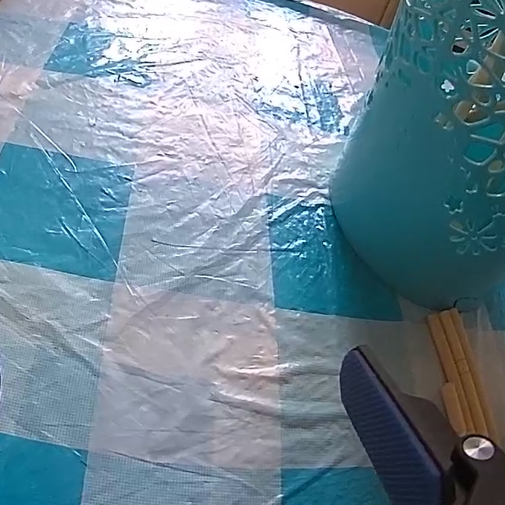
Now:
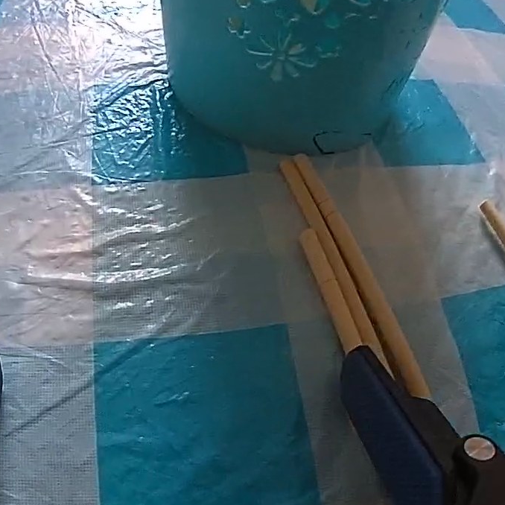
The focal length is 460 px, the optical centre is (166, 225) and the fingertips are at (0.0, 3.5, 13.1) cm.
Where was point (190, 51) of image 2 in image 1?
[384, 200]
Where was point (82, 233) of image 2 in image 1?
[268, 357]
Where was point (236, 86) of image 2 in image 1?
[416, 244]
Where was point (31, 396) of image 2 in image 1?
out of view
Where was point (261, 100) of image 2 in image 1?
[433, 262]
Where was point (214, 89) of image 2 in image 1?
[391, 239]
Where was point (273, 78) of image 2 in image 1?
[457, 251]
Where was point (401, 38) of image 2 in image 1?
out of view
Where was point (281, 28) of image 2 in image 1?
[487, 217]
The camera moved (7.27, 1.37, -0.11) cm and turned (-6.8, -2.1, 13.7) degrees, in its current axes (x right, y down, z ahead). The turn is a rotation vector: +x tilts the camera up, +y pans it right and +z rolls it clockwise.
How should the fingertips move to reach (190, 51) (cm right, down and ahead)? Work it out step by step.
Same point in image 1: (384, 200)
Lens distortion: too large to triangulate
Depth: about 15.0 cm
Right of the camera: about 0.8 cm
Down from the camera: about -6.0 cm
Offset = (right, down, depth) - fingertips = (0.8, -6.0, 15.0) - (0.0, 3.5, 13.1) = (0.8, -9.5, 1.9) cm
Would the fingertips close on that exact spot? no
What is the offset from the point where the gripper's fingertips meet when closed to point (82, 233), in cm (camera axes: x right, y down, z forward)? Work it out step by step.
Same point in image 1: (268, 357)
Lens distortion: small
Without the rotation = (268, 357) rotated by (6.8, 2.1, -13.7) degrees = (305, 272)
Parallax in x = 305 - 82 = 223 px
Pixels from centre = 305 - 166 = 139 px
Depth = (focal length * move right - pixels from centre * move ahead) / parallax = (460 * 7.27 - 139 * (-0.11)) / 223 = (3344.2 - (-15.29)) / 223 = 3359.49 / 223 = 15.1 cm
Right of the camera = (x - centre x) * depth / focal length = (82 - 166) * 15.1 / 460 = -2.8 cm
Down from the camera = (y - centre y) * depth / focal length = (233 - 225) * 15.1 / 460 = 0.3 cm
Offset = (right, down, depth) - fingertips = (-2.8, 0.3, 15.1) - (0.0, 3.5, 13.1) = (-2.8, -3.2, 2.0) cm
Would the fingertips close on that exact spot? no
